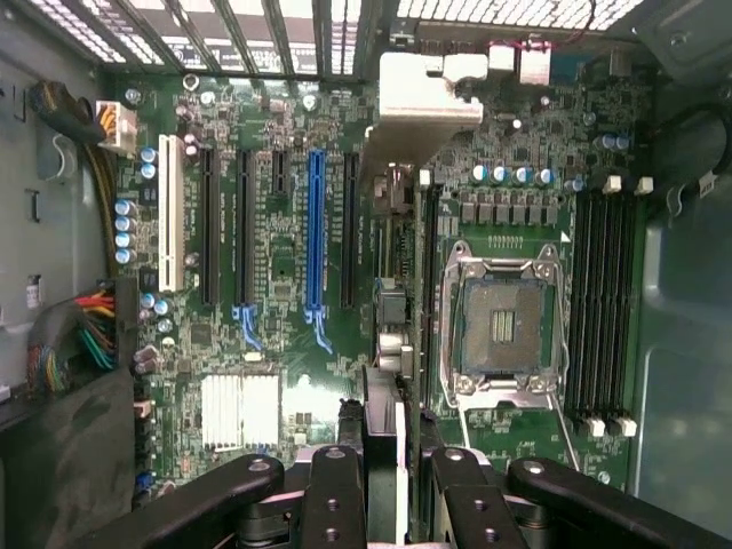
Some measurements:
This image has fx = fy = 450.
Tell me the distance from the viewpoint to pixel [587, 438].
(A) 46 cm (B) 29 cm (C) 18 cm (D) 11 cm
Answer: (B) 29 cm
Tell me the distance from the viewpoint to pixel [233, 195].
(A) 14 cm (B) 26 cm (C) 8 cm (D) 49 cm
Answer: (B) 26 cm
Tell me the distance from the viewpoint to pixel [359, 39].
(A) 21 cm (B) 38 cm
Answer: (A) 21 cm
Tell me the distance from the viewpoint to pixel [631, 187].
(A) 26 cm (B) 57 cm
Answer: (A) 26 cm
Tell me the distance from the viewpoint to pixel [133, 207].
(A) 46 cm (B) 25 cm
Answer: (B) 25 cm
Tell me the distance from the viewpoint to pixel [28, 133].
(A) 34 cm (B) 20 cm (C) 99 cm (D) 58 cm
Answer: (B) 20 cm
Checking: how far is pixel [345, 205] from my camera right now?
(A) 12 cm (B) 26 cm (C) 18 cm
Answer: (B) 26 cm
How far is it from pixel [631, 187] over to pixel [359, 39]?
(A) 10 cm (B) 18 cm
Answer: (B) 18 cm
